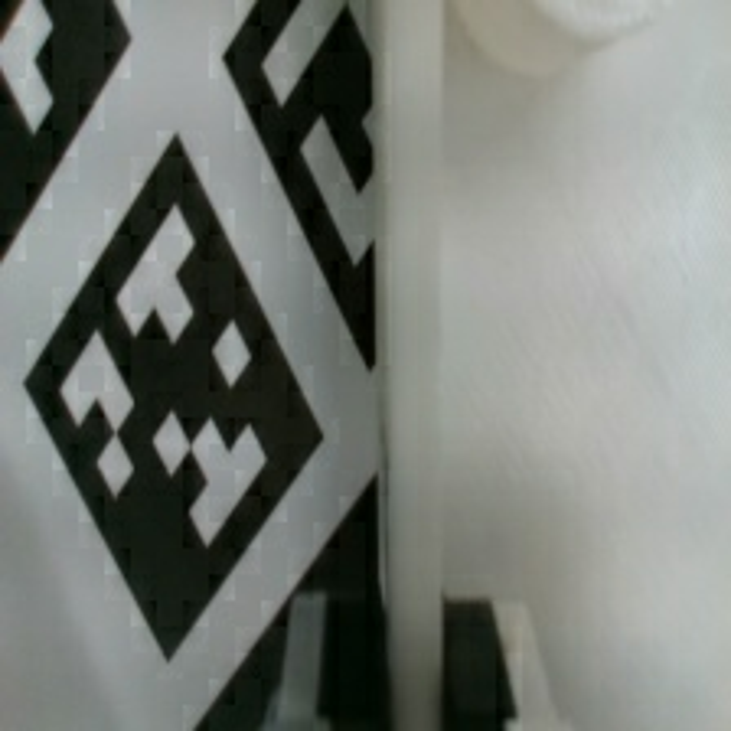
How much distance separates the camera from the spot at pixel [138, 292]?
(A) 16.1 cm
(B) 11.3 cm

(B) 11.3 cm

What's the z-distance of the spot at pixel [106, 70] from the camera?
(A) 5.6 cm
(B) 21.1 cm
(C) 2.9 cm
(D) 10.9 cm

(D) 10.9 cm

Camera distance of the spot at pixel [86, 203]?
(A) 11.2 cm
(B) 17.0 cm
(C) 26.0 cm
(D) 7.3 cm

(A) 11.2 cm

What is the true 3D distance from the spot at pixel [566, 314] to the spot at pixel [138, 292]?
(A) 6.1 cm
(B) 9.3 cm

(B) 9.3 cm

